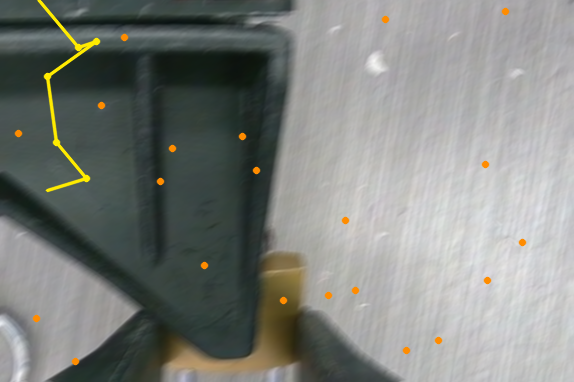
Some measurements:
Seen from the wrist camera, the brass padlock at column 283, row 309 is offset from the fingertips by 15 millimetres to the right.
